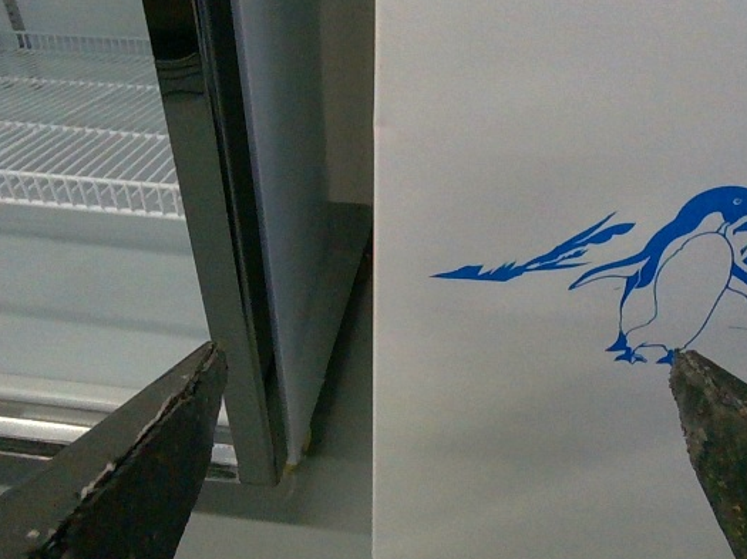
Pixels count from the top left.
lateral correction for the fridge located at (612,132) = Right.
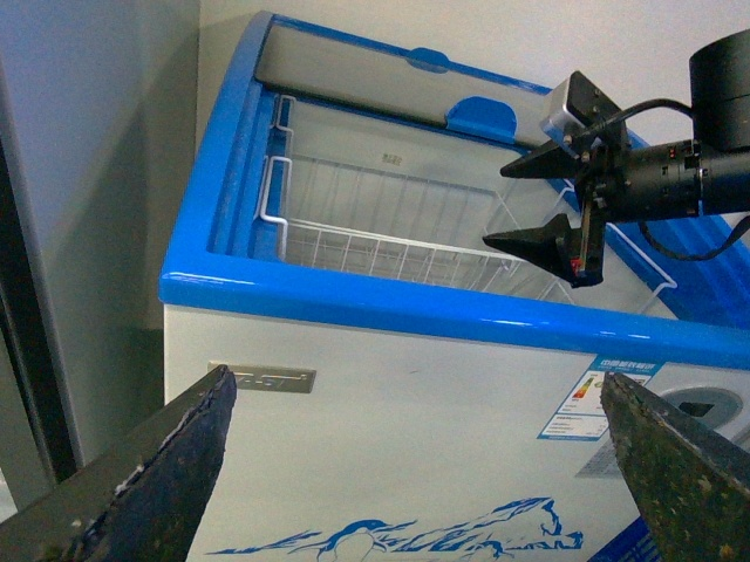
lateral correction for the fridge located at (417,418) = Right.
